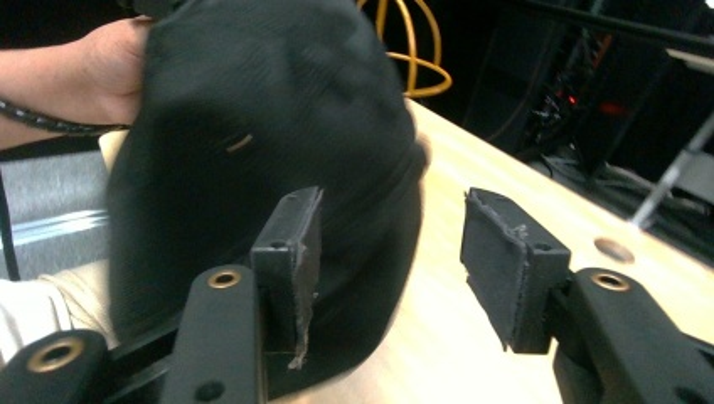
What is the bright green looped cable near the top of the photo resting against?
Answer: The looped cable near the top is yellow, not bright green.
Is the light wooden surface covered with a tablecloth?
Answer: No, the wooden surface is bare.
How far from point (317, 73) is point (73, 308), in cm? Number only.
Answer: 35.9
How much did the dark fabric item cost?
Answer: The photo can't show its price.
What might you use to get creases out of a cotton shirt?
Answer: A clothes iron or a steamer.
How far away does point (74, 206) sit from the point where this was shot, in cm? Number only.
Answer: 123.0
